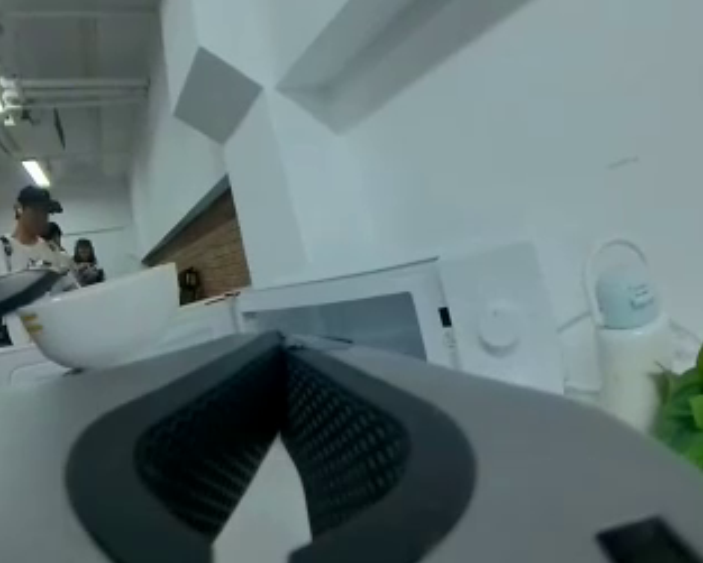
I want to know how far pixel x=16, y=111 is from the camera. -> Approx. 1.80 m.
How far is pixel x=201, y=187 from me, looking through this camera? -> Approx. 1.50 m.
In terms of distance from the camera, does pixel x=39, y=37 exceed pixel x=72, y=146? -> No.
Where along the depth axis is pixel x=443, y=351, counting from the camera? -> Approx. 0.40 m.
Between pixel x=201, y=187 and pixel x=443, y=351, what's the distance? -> Approx. 1.47 m.
